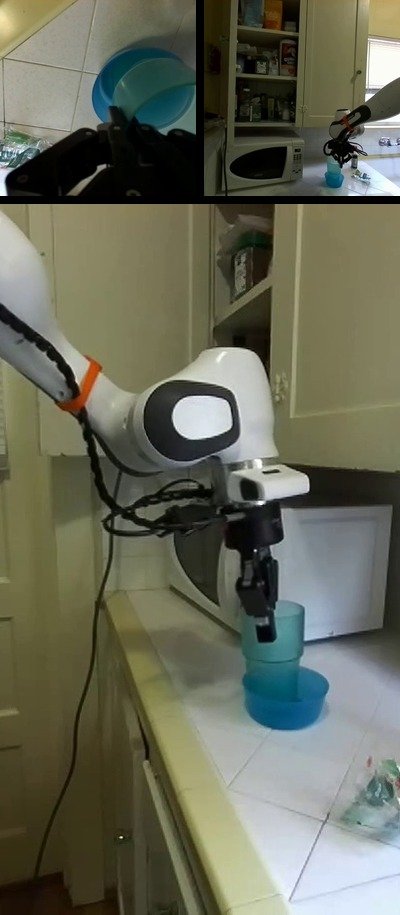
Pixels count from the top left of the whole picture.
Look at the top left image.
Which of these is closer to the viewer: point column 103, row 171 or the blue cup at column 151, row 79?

Point column 103, row 171.

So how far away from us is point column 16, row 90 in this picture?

About 0.285 m.

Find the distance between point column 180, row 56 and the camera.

About 0.279 m.

